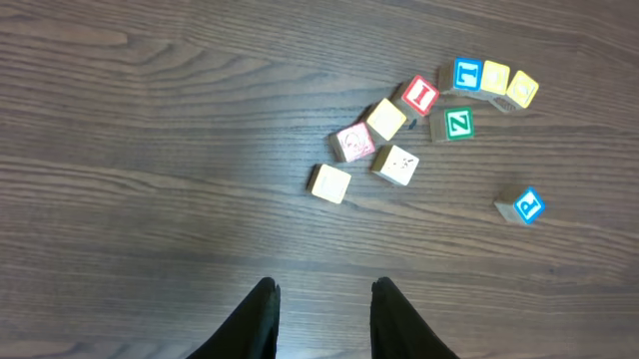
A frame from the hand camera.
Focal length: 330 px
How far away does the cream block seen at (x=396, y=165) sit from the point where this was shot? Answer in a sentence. Measured from the camera, the cream block seen at (x=396, y=165) is 311 mm away.
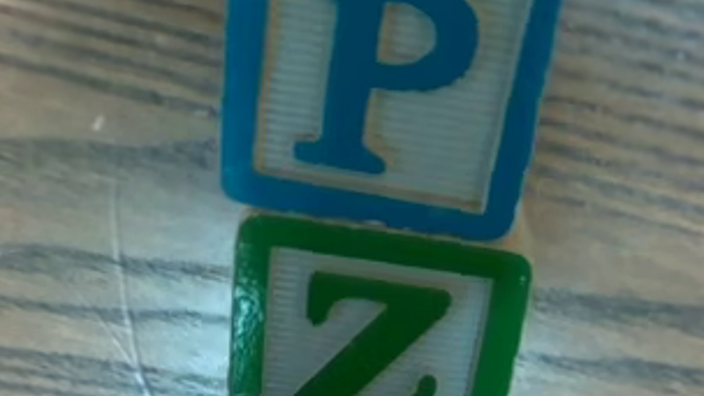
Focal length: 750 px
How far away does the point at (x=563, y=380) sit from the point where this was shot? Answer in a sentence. Measured from the camera, the point at (x=563, y=380) is 113 mm away.
